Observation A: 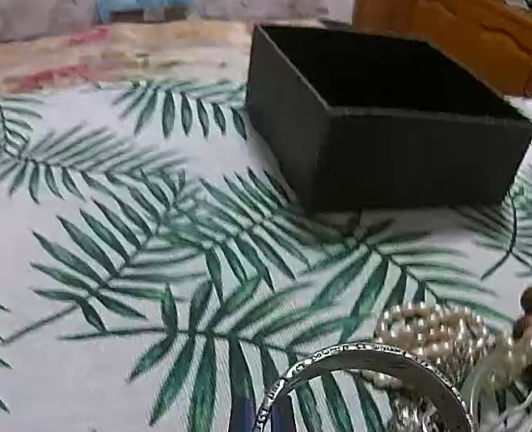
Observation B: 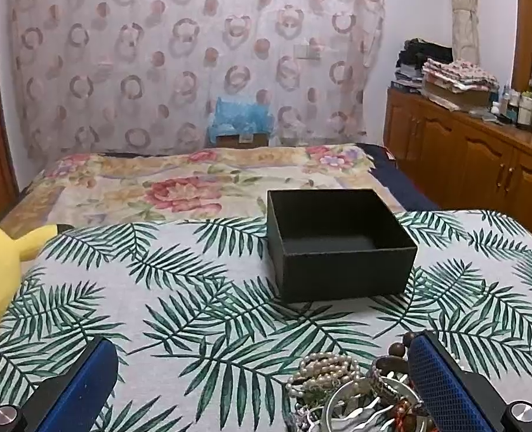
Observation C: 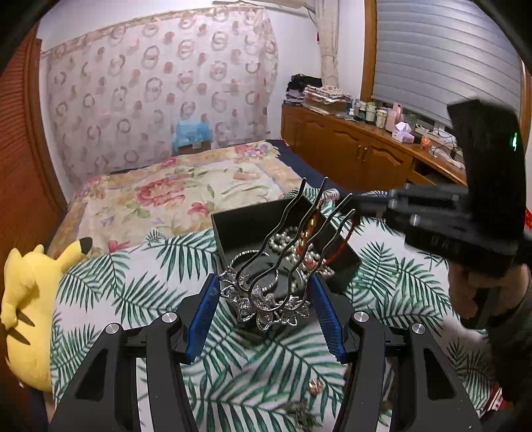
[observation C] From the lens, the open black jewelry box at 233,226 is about 25.3 centimeters away.
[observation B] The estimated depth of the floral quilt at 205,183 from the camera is 129.2 centimeters.
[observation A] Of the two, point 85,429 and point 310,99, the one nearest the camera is point 85,429.
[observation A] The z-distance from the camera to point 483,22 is 151.7 centimeters.
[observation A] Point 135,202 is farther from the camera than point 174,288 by 4.1 centimeters.
